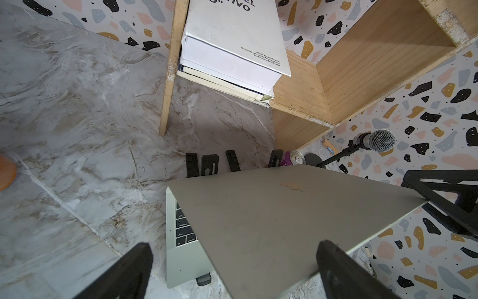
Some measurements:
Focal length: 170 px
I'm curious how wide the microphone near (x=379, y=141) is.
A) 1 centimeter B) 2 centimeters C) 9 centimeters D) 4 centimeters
D
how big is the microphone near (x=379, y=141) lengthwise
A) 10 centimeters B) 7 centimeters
A
